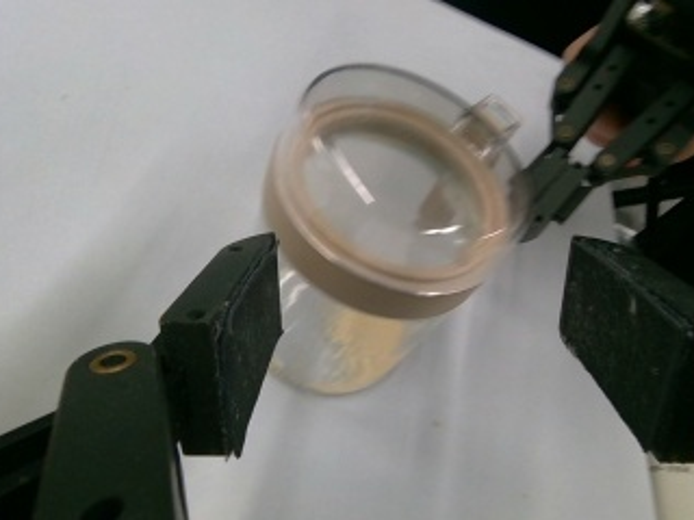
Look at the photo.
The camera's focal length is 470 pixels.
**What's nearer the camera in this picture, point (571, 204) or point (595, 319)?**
Point (595, 319).

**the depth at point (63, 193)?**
8.5 inches.

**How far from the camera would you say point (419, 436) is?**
7.9 inches.

